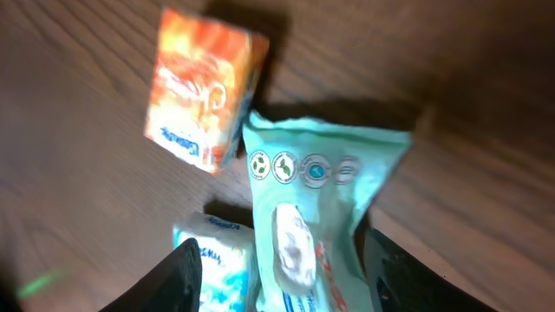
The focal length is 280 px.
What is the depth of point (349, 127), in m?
0.134
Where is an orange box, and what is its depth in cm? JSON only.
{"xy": [211, 52], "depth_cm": 13.0}
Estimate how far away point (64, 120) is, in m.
0.237
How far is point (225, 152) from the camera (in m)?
0.149
